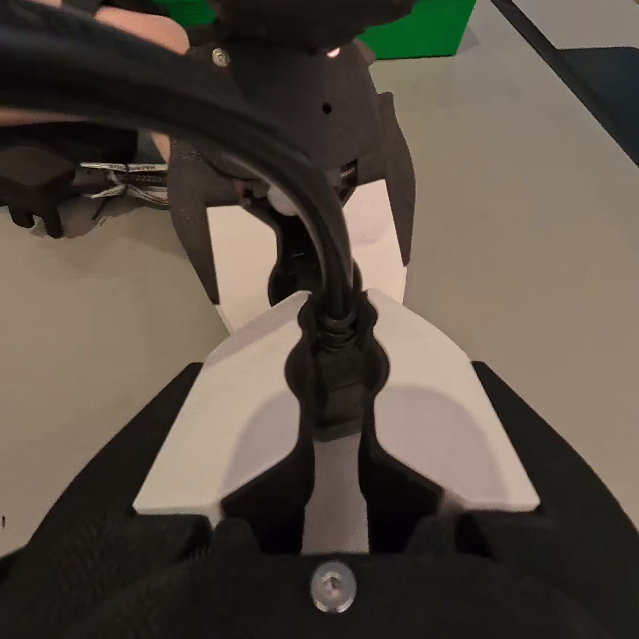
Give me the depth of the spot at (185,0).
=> It's about 288 millimetres away.
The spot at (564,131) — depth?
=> Maybe 311 millimetres.
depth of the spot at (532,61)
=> The camera is 366 millimetres from the spot at (532,61).
